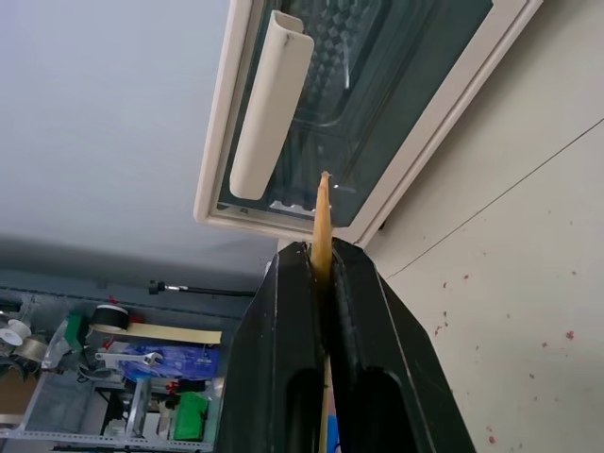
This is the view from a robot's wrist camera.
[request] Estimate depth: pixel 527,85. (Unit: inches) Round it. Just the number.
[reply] 10
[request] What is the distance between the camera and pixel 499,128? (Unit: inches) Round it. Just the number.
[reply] 11
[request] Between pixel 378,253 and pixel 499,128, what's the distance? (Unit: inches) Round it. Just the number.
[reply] 8
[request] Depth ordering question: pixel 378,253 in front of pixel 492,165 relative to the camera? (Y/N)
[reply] N
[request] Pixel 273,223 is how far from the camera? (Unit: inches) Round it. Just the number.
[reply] 14
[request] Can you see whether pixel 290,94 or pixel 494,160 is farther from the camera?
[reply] pixel 494,160
